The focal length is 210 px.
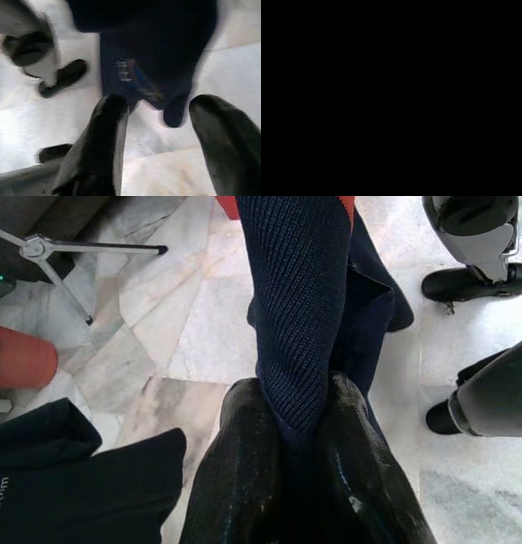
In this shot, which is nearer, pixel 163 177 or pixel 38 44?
pixel 38 44

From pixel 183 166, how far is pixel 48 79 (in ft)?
1.59

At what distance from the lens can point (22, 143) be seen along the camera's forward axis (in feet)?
2.19

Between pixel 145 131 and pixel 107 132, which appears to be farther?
pixel 145 131

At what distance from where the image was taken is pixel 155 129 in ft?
2.19

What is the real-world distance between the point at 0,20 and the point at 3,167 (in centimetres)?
56.5

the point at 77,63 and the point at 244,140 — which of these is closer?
the point at 244,140

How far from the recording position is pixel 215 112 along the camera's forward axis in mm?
81

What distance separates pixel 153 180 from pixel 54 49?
0.49 meters

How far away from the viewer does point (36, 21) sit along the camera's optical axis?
1.109ft

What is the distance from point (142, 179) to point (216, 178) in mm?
627

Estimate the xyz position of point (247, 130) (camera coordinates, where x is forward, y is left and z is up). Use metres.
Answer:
(0.068, -0.039, -0.011)

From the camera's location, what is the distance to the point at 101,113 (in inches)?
3.15

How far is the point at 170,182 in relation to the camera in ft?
2.14

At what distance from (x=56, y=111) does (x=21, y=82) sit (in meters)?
0.16

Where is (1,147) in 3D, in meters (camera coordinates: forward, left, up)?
(0.666, 0.425, -0.162)

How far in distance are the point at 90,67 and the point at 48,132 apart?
258 millimetres

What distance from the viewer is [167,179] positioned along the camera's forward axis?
0.65 m

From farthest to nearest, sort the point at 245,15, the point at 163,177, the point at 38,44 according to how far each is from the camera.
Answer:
the point at 245,15
the point at 163,177
the point at 38,44

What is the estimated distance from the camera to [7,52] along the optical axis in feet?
1.11

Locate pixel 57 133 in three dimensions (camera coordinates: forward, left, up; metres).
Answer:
(0.670, 0.238, -0.116)

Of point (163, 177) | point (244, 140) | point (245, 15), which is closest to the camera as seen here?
point (244, 140)

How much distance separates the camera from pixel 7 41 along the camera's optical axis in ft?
1.09
